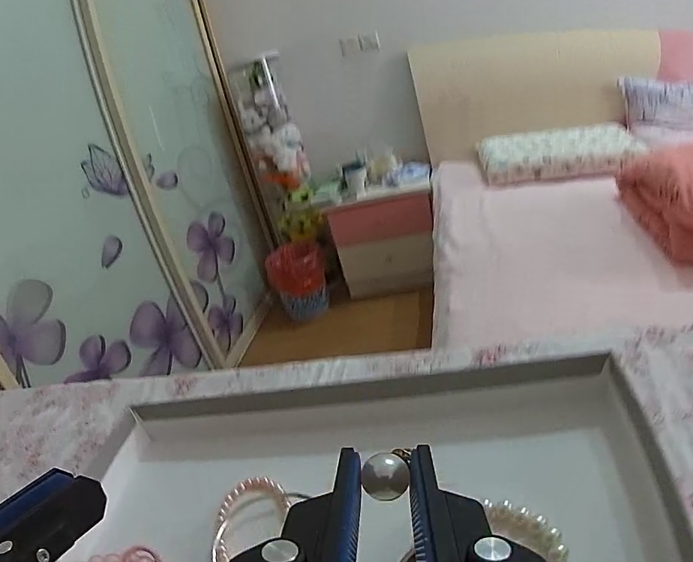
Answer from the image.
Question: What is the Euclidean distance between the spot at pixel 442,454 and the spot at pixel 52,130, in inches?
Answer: 54.9

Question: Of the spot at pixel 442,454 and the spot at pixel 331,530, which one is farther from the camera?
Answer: spot at pixel 442,454

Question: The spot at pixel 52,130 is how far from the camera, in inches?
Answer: 44.0

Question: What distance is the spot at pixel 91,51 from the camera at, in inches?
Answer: 49.3

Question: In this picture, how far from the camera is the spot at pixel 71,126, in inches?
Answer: 47.0

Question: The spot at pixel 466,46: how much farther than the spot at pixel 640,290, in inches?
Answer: 37.7

